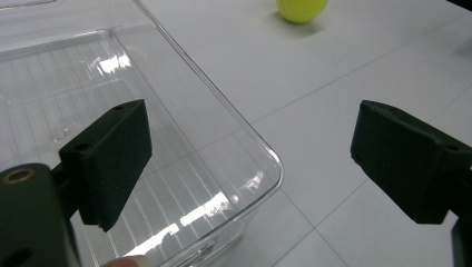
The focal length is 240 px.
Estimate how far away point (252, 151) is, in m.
0.189
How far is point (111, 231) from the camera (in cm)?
13.9
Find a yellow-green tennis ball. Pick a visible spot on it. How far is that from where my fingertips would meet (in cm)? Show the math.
Where the fingertips would meet: pixel (246, 123), depth ~ 10.8 cm
Yellow-green tennis ball: pixel (302, 13), depth ~ 29.9 cm
Forward = object depth - fingertip depth = 29.9 - 10.8 = 19.1 cm
Right of the fingertips ~ 7.8 cm
Down from the fingertips ~ -14.5 cm
Total distance = sqrt(forward**2 + right**2 + down**2) = sqrt(19.1**2 + 7.8**2 + (-14.5)**2) = 25.2 cm
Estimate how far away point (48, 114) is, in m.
0.181
